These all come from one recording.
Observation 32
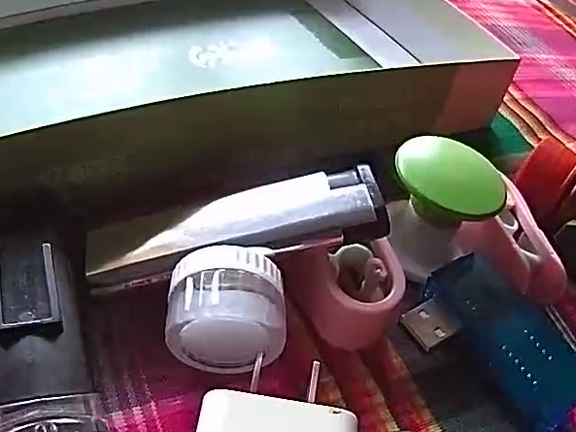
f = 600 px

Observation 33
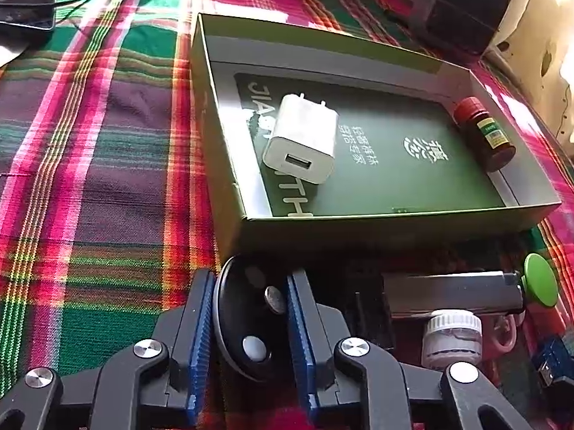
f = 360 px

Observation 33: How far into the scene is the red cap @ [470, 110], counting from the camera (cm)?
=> 24.2
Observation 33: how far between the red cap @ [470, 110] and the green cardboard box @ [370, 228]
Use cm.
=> 18.6
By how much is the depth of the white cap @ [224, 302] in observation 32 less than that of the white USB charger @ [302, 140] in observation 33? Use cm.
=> 3.7
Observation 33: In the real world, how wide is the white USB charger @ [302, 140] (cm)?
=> 3.0
